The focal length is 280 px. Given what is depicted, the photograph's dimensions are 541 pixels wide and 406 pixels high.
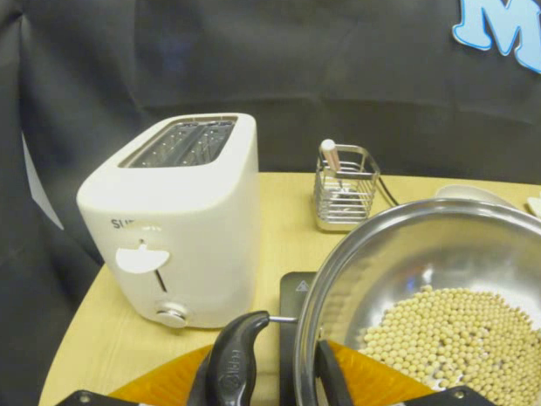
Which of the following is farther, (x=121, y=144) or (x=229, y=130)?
(x=121, y=144)

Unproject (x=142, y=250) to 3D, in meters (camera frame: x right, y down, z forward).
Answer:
(-0.094, 0.039, 0.188)

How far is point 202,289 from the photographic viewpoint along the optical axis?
0.22m

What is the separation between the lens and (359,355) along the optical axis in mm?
112

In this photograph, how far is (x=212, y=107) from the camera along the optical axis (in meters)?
0.51

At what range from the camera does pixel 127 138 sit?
1.715 feet

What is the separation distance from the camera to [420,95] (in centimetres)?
49.5

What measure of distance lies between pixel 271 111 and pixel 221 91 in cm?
10.9

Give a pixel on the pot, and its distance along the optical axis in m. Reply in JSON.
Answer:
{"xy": [458, 264], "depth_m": 0.222}

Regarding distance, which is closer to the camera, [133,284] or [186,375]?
[186,375]

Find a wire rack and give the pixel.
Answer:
[345,186]

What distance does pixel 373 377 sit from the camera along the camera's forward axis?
8.9 cm

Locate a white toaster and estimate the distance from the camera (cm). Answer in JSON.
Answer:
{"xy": [179, 230], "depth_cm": 18.1}

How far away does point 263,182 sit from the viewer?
0.55 meters

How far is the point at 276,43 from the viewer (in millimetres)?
438

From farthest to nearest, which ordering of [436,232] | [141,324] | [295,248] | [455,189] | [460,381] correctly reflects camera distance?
[455,189] > [295,248] > [141,324] > [436,232] > [460,381]

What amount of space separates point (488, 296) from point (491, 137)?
56.2cm

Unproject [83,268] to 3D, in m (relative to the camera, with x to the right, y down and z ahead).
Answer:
(-0.469, 0.182, 0.567)

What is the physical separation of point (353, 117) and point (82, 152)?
0.59 meters

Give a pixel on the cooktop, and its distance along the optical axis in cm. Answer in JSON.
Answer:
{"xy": [293, 292], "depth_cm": 24.9}

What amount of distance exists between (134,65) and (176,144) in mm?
319
